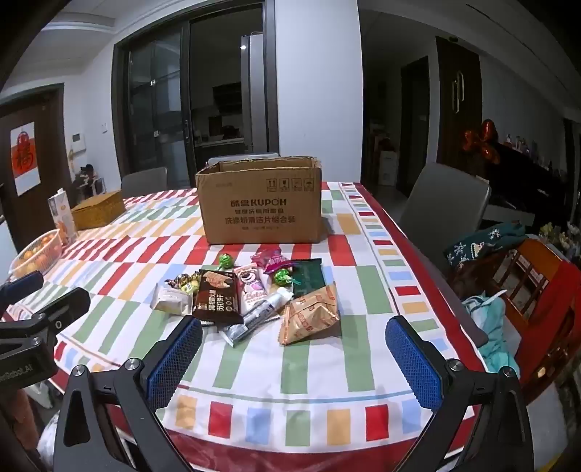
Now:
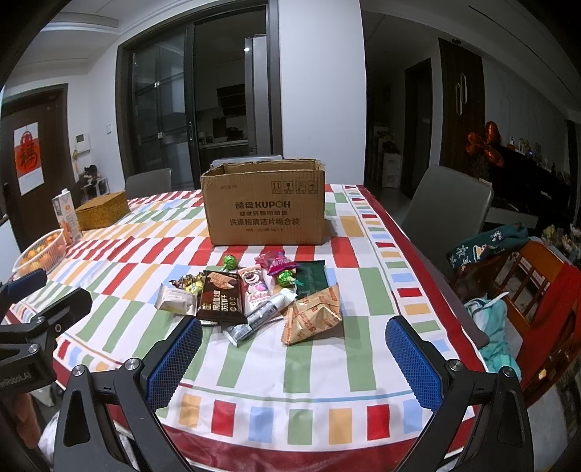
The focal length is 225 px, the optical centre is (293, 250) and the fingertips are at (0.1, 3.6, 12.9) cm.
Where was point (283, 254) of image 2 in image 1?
[279, 252]
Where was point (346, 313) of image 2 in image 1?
[343, 312]
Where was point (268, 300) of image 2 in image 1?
[264, 300]
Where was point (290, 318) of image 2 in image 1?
[286, 317]
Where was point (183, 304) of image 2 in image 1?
[179, 303]
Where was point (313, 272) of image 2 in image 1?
[309, 271]
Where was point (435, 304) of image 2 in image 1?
[433, 303]
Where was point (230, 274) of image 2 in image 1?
[225, 273]
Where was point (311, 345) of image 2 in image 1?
[308, 344]
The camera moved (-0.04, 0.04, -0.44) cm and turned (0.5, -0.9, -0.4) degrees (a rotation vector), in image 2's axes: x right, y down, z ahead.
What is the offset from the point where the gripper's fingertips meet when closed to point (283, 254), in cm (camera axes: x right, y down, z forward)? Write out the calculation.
Same point in image 1: (279, 252)
Lens distortion: small
Corrected for the turn = (279, 252) rotated by (-0.5, 0.9, 0.4) degrees = (283, 254)
Parallax in x = 283 - 283 = 0 px, too small to triangulate
Depth ~ 37.1 cm
Right of the camera = (x - centre x) * depth / focal length = (283 - 293) * 37.1 / 225 = -1.6 cm
Down from the camera = (y - centre y) * depth / focal length = (254 - 250) * 37.1 / 225 = 0.7 cm
From the fingertips = (right, down, depth) - fingertips = (-1.6, 0.7, 37.1) - (0.1, 3.6, 12.9) = (-1.7, -2.9, 24.2) cm
Would closing now pinch that exact spot? no
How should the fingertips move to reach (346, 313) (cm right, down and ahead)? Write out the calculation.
Same point in image 1: (343, 312)
Lens distortion: small
Corrected for the turn = (343, 312) rotated by (-0.5, 0.9, 0.4) degrees = (346, 315)
Parallax in y = 315 - 313 = 2 px, too small to triangulate
Depth ~ 29.1 cm
Right of the camera ~ 7.2 cm
Down from the camera ~ 8.6 cm
From the fingertips = (right, down, depth) - fingertips = (7.2, 8.6, 29.1) - (0.1, 3.6, 12.9) = (7.1, 5.0, 16.2) cm
Would closing now pinch that exact spot? no
